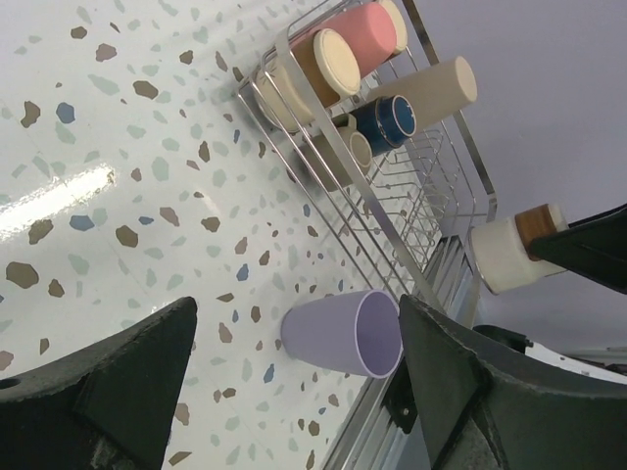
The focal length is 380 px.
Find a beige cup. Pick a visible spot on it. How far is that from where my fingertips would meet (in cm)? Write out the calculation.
Where the fingertips would meet: at (298, 301), depth ≈ 14.8 cm
Beige cup: at (438, 90), depth ≈ 47.5 cm
Forward = object depth - fingertip depth = 47.5 - 14.8 = 32.7 cm
Right of the fingertips ≈ 15.6 cm
Down from the fingertips ≈ -20.9 cm
Straight-line distance = √(forward² + right² + down²) = √(32.7² + 15.6² + (-20.9)²) = 41.8 cm
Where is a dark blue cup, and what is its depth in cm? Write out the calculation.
Position in the image: (386, 121)
Edges: (376, 100), (398, 147)
Size in pixels = √((398 - 376)² + (147 - 100)²) = 52 px
Actual size ≈ 6.0 cm
Depth = focal length · actual size / size in pixels = 380 · 6.0 / 52 = 43.8 cm
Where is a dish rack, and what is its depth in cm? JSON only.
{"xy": [412, 200], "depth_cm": 65.4}
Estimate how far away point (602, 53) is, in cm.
51.6
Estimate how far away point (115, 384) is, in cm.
8.6
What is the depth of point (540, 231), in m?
0.347
